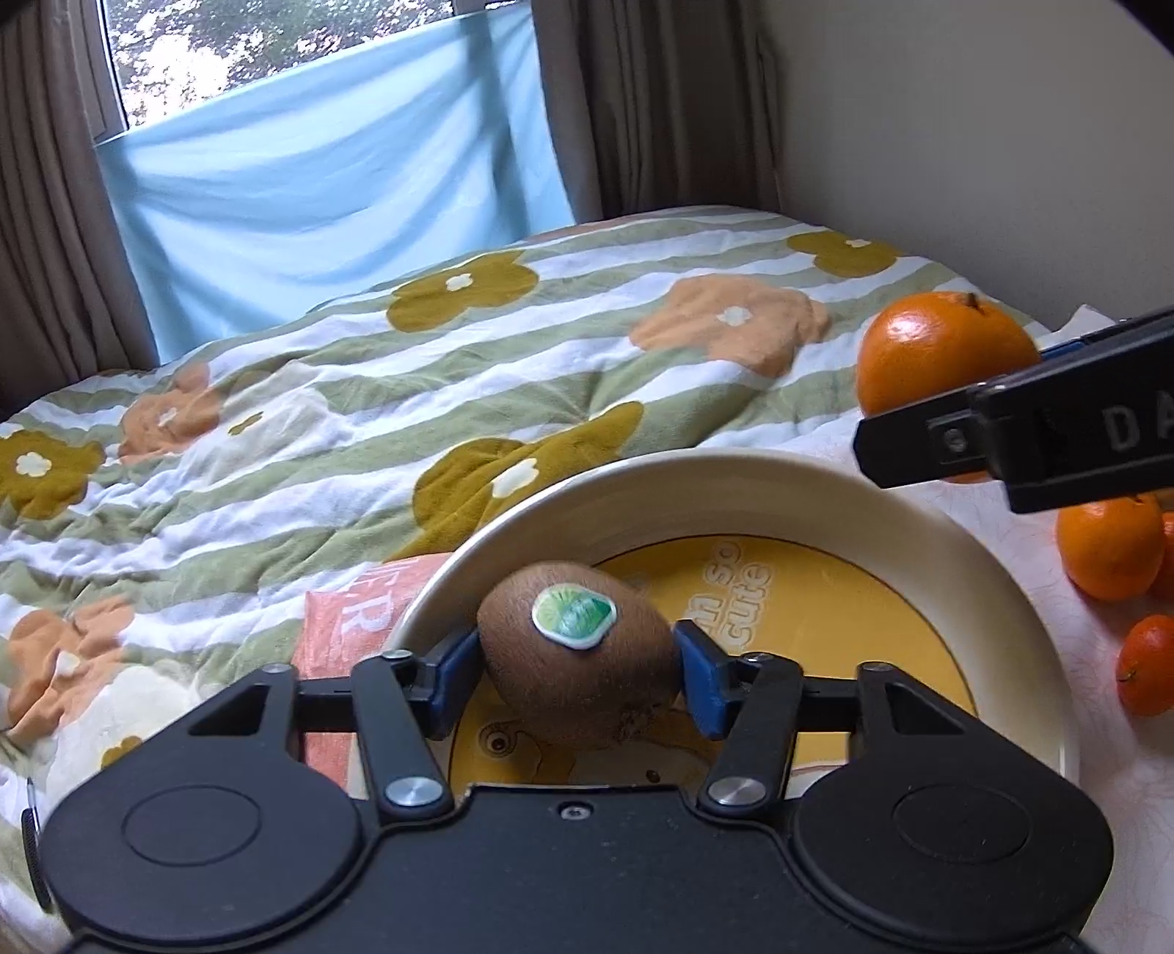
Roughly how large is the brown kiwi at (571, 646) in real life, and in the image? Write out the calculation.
Physical span ≈ 5.1 cm
Edge pixels: (509, 576), (644, 728)
Apparent span = √((644 - 509)² + (728 - 576)²) = 203 px
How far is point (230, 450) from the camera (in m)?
0.666
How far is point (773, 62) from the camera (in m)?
0.938
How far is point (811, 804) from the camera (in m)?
0.057
